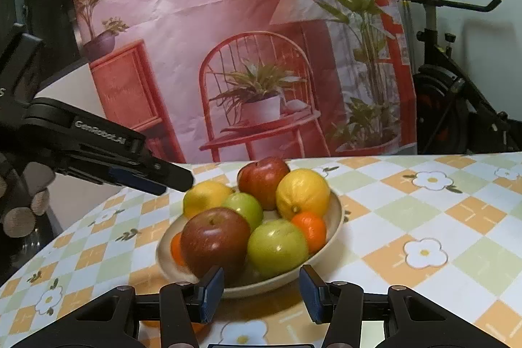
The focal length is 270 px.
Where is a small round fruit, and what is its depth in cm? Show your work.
Position in the image: (278, 246)
Endpoints: (250, 260), (302, 233)
Span in pixels = sqrt((302 - 250)^2 + (260 - 233)^2) = 59 px
Real span: about 4.4 cm
Distance = focal length * real span / span in pixels = 270 * 4.4 / 59 = 20.1 cm
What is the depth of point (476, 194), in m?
0.24
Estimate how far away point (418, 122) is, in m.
1.11
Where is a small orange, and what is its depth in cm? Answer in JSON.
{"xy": [308, 222], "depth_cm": 22.6}
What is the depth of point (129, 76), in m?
0.73
